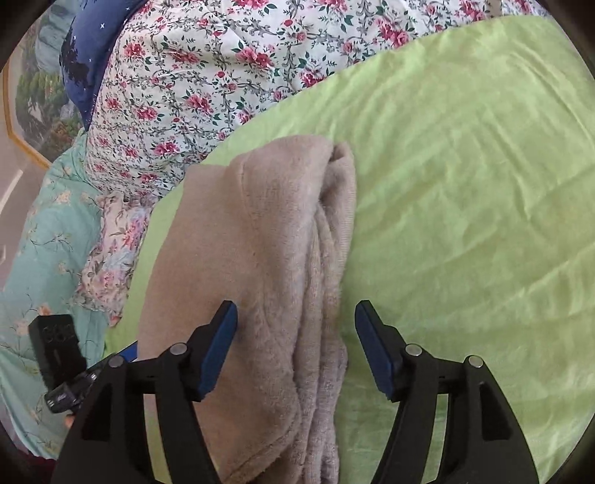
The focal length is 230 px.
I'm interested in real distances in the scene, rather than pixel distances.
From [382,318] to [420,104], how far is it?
6.71 inches

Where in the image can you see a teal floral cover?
(40,242)

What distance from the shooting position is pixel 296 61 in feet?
0.83

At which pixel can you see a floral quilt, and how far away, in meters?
(208, 75), 0.275 meters

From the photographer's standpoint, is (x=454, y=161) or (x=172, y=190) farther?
(x=172, y=190)

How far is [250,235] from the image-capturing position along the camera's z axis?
157mm

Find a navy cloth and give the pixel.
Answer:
(89, 48)

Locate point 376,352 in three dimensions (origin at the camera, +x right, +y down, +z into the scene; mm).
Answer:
(33, 42, 83)

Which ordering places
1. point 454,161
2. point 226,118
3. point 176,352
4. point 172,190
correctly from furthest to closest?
point 172,190 > point 226,118 > point 454,161 > point 176,352

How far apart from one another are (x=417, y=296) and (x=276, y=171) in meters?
0.12

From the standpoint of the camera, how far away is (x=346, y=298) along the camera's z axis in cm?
14.6

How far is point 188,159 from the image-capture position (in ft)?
1.50

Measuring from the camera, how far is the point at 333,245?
0.15 metres

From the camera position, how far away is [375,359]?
8.1 cm

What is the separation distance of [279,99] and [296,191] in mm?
271

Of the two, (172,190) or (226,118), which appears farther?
(172,190)

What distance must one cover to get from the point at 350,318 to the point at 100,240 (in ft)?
2.72

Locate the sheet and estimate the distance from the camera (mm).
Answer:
[464,185], 108 mm

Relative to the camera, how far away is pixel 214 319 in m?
0.10

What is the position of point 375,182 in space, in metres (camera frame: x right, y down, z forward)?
(0.060, -0.048, 0.161)

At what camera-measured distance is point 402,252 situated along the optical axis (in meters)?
0.13
